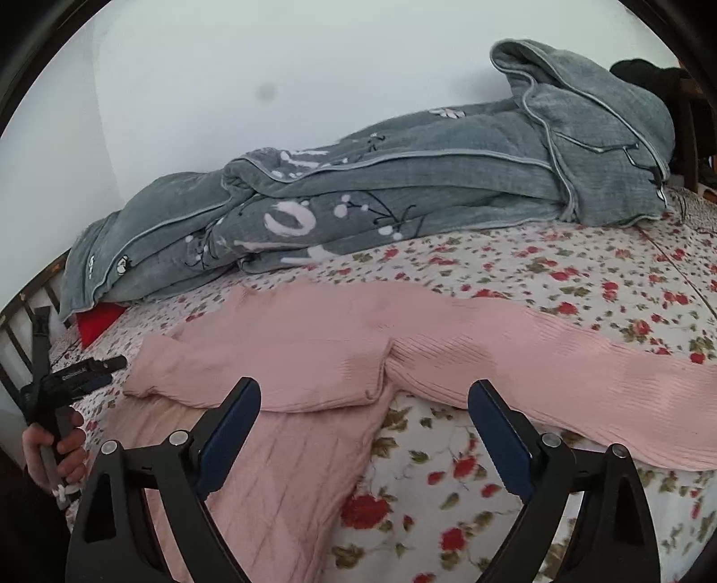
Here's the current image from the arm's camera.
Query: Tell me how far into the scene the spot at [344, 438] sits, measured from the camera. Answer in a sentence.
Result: The depth of the spot at [344, 438] is 15.5 cm.
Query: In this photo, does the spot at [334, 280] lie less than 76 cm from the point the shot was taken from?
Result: Yes
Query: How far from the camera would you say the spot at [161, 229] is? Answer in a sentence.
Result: The distance between the lens and the spot at [161, 229] is 49.3 cm.
